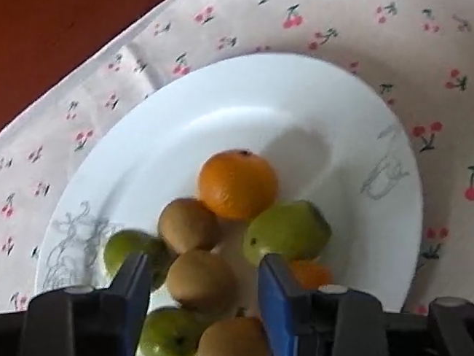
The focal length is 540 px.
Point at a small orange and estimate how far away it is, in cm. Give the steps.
Location: (236, 182)
Opposite edges: (197, 184), (277, 184)
Apparent size = 277 - 197 = 80 px
Real size ≈ 3.5 cm
Distance = focal length * real size / apparent size = 540 * 3.5 / 80 = 23.6 cm
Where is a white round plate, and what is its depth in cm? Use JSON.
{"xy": [337, 149], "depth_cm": 24.0}
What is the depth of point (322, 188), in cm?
23.6
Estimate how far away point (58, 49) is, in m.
0.381
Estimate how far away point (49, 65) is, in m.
0.385
